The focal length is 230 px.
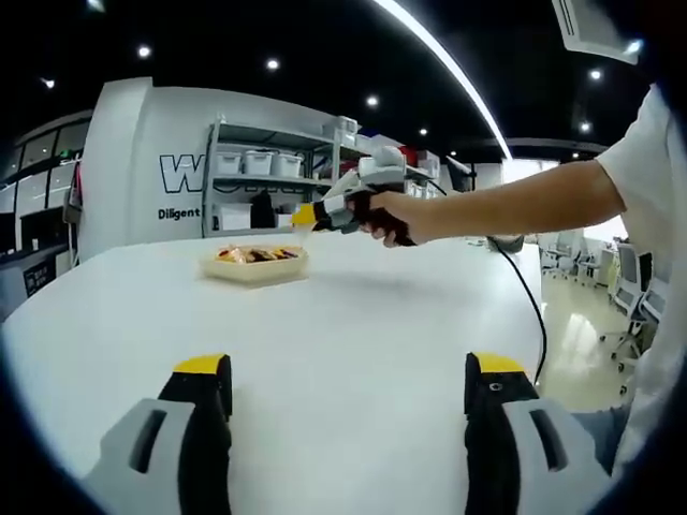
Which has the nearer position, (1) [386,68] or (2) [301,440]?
(2) [301,440]

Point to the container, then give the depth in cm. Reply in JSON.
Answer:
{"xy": [257, 267], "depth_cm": 32.1}

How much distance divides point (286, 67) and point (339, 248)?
9.116ft

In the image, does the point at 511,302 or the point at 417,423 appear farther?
the point at 511,302

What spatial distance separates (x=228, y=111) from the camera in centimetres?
195.4

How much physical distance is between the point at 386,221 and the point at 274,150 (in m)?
2.566

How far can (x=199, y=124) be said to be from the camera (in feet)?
5.841

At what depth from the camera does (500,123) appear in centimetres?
301.2

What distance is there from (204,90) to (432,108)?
3.495m

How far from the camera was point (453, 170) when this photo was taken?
6.243ft

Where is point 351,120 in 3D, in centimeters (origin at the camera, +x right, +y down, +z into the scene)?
(4.0, -180.9, 260.6)

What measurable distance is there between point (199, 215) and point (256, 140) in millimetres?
1032

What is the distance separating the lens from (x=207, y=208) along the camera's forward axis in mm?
1797

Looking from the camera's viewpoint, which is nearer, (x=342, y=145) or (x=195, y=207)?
(x=195, y=207)

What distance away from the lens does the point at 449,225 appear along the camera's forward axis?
0.278 metres

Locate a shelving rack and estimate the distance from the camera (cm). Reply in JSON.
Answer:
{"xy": [279, 177], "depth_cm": 206.3}

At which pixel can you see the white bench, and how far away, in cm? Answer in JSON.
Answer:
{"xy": [354, 322], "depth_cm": 23.1}

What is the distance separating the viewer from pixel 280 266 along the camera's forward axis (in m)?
0.339

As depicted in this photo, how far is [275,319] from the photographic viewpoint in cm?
22.8

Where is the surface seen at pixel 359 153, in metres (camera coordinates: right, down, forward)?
(0.145, -1.419, 2.876)
